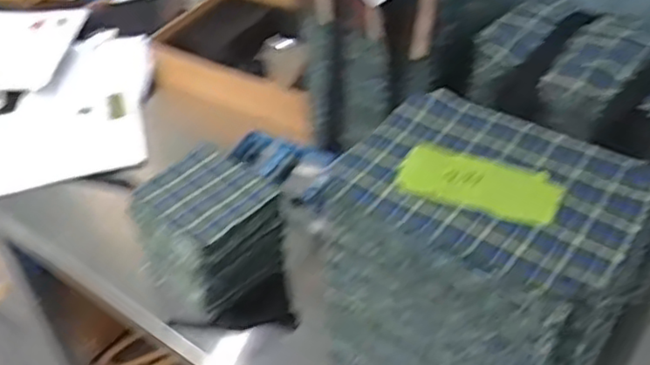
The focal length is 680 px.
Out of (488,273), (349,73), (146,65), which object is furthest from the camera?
(146,65)

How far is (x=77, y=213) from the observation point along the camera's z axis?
108.6 cm

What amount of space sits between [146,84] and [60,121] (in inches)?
6.70

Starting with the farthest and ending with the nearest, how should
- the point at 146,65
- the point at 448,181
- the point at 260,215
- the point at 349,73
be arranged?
1. the point at 146,65
2. the point at 349,73
3. the point at 260,215
4. the point at 448,181

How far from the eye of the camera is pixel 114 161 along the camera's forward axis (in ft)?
3.691

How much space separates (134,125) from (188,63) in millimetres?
146

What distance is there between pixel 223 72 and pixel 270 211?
427mm

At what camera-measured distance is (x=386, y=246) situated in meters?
0.635

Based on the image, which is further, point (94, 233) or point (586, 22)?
point (94, 233)

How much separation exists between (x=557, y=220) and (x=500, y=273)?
0.275ft

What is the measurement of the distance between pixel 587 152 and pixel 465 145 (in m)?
0.110

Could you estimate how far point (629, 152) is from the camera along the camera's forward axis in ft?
2.265

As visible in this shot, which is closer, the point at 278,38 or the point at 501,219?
the point at 501,219

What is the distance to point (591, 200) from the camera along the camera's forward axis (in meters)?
0.628

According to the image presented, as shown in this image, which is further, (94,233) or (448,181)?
(94,233)

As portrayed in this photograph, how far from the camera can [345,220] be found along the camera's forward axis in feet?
2.109

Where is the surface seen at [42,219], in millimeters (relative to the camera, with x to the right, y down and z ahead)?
(-467, 60, 1089)

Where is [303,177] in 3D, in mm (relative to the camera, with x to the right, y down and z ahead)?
(-35, -8, 1069)

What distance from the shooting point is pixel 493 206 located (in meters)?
0.619

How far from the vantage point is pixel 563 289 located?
55.2cm

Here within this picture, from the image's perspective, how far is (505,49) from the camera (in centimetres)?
80.3

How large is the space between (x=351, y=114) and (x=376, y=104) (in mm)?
58

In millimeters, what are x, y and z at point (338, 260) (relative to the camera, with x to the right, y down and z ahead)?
(12, 78, 688)
